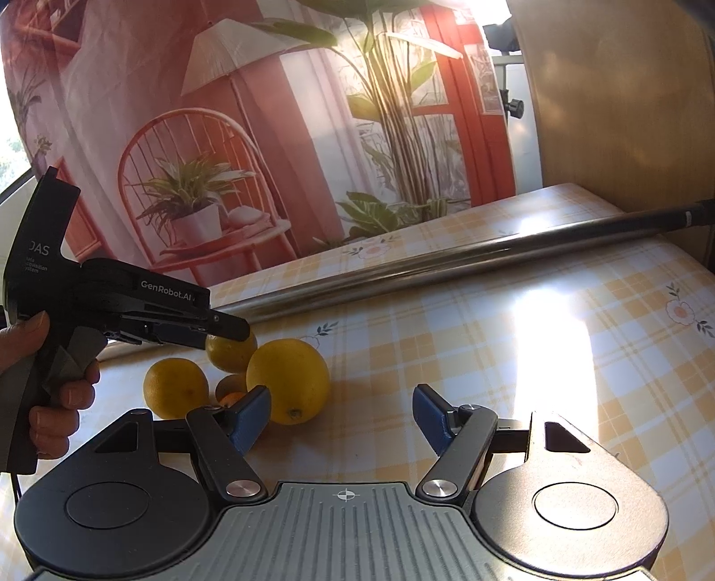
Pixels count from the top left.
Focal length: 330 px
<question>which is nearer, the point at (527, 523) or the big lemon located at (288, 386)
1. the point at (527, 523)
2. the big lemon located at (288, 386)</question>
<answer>1</answer>
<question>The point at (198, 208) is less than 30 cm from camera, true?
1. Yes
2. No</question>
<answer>2</answer>
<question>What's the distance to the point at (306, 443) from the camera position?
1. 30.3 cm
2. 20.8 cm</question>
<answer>2</answer>
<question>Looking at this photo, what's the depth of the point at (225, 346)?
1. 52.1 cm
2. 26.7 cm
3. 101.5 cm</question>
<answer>2</answer>
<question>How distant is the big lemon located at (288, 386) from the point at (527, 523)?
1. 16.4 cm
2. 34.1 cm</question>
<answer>1</answer>
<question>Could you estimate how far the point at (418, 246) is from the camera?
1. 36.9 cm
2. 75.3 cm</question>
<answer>1</answer>
